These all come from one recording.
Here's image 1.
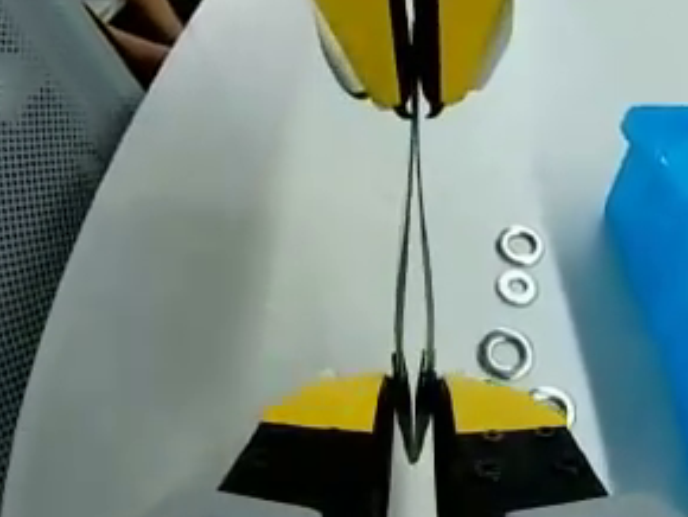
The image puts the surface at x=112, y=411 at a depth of 15.9 cm.
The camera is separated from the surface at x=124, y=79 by 26.1 cm.
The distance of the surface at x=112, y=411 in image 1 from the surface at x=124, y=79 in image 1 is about 19.1 cm.
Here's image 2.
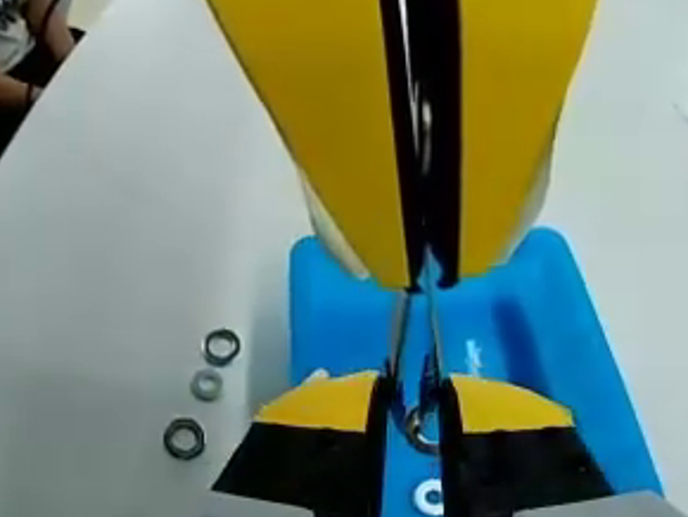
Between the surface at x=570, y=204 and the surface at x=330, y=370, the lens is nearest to the surface at x=330, y=370.
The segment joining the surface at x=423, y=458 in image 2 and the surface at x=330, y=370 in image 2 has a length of 5.7 cm.
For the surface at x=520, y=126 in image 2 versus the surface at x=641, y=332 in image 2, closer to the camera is the surface at x=520, y=126 in image 2.
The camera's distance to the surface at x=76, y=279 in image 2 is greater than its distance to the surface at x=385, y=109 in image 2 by 19.7 cm.
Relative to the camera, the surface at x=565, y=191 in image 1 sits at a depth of 20.9 cm.
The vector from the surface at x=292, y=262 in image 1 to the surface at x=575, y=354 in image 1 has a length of 11.0 cm.
